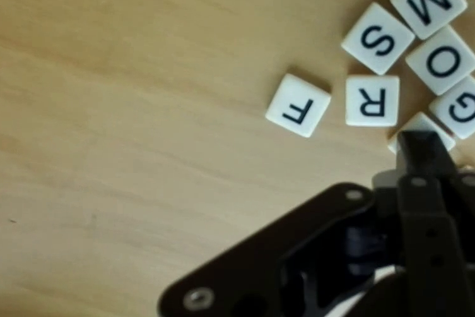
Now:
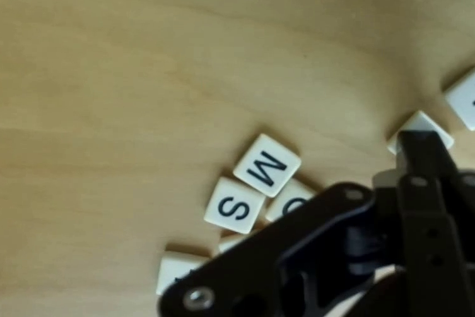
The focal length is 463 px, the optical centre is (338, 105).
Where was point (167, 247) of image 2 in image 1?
[289, 70]
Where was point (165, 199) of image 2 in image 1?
[305, 13]
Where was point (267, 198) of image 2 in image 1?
[414, 39]
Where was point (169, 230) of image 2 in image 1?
[297, 50]
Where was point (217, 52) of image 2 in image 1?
out of view
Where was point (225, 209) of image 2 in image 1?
[368, 39]
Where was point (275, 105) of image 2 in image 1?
out of view
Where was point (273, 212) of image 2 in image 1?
[417, 56]
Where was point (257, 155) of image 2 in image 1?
out of view
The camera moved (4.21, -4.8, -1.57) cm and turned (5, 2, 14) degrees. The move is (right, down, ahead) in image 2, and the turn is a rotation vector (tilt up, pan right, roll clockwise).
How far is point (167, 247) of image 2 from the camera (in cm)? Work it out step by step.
Match in image 1: (289, 70)
Lens distortion: small
Corrected for the turn = (289, 70) rotated by (-5, -2, -14) degrees = (271, 125)
Disparity in y = 125 - 247 = -122 px
Pixels from centre = 125 - 105 = 20 px
Depth = (focal length * move down - pixels from centre * move ahead) / disparity = (463 * (-4.8) - 20 * (-1.57)) / (-122) = (-2222.4 - (-31.4)) / (-122) = -2191 / (-122) = 18.0 cm
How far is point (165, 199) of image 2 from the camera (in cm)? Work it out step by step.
Match in image 1: (305, 13)
Lens distortion: small
Corrected for the turn = (305, 13) rotated by (-5, -2, -14) degrees = (273, 66)
Disparity in y = 66 - 199 = -133 px
Pixels from centre = 66 - 105 = -39 px
Depth = (focal length * move down - pixels from centre * move ahead) / disparity = (463 * (-4.8) - (-39) * (-1.57)) / (-133) = (-2222.4 - 61.23) / (-133) = -2283.63 / (-133) = 17.2 cm
